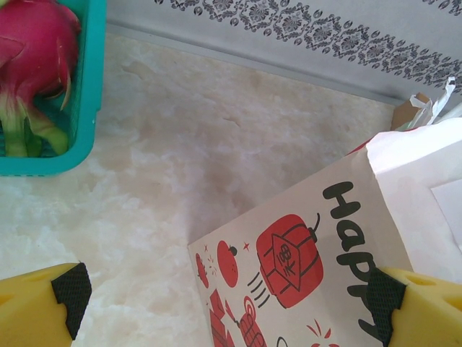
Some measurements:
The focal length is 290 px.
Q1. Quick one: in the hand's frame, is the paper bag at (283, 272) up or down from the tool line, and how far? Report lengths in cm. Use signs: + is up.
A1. -5.0

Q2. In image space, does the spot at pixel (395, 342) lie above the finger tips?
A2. no

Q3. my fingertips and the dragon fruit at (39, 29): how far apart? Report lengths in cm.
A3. 30.6

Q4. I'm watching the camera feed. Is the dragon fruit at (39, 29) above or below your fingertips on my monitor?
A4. above

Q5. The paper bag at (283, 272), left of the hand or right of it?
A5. right

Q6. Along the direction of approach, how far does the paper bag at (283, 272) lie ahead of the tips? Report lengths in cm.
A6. 5.4

